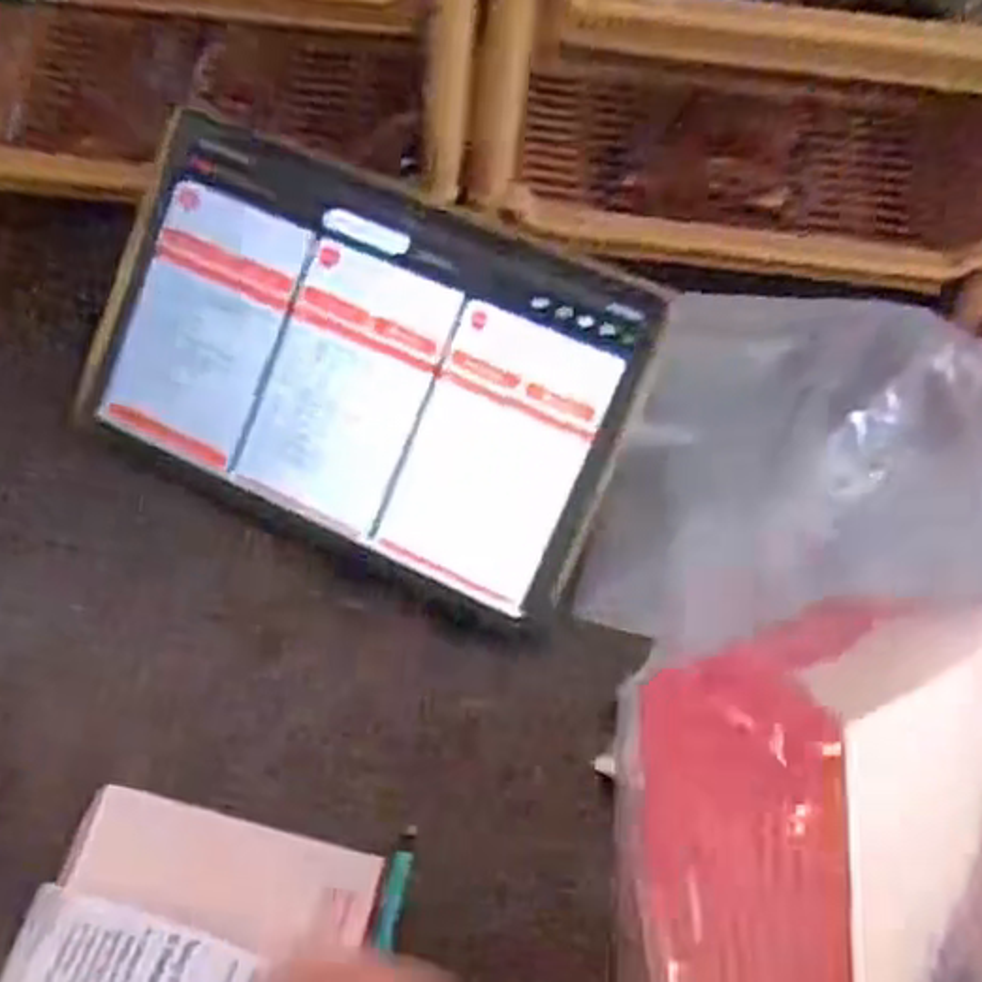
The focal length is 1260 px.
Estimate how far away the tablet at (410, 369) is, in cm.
58.8
